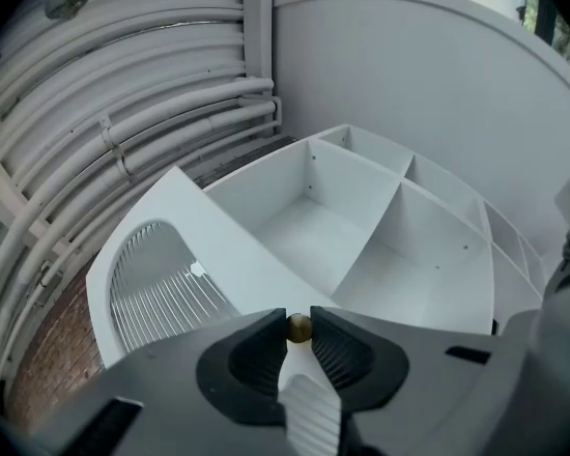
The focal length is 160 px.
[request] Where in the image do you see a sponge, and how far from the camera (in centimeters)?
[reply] I don't see any sponge in this image.
